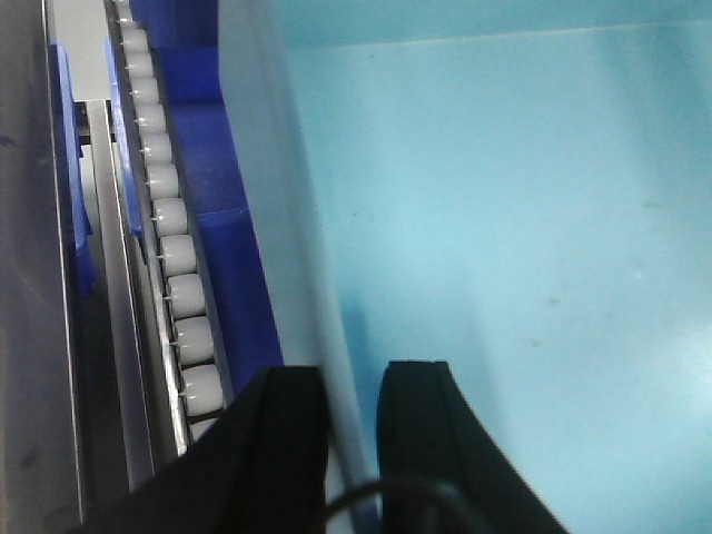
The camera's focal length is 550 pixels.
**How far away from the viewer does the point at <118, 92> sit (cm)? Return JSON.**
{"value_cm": 49.1}

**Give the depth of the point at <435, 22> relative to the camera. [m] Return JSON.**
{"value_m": 0.223}

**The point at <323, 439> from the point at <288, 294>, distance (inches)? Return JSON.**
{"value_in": 2.3}

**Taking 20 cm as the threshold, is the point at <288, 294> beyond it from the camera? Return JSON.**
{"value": false}

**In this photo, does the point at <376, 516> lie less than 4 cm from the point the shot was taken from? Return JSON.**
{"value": false}

